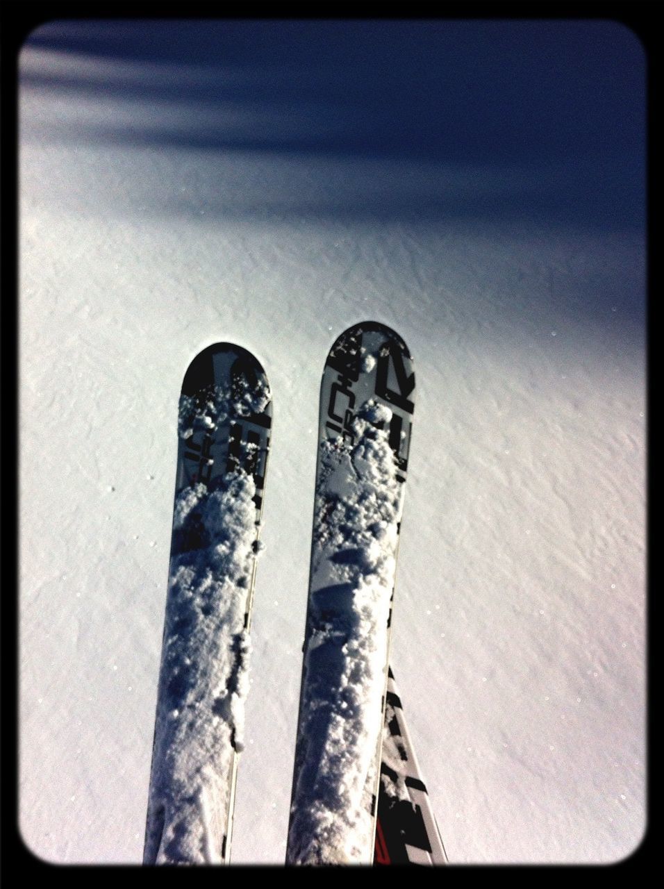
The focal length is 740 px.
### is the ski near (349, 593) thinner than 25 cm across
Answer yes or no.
yes

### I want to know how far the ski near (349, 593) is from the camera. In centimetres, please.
about 92.8 cm

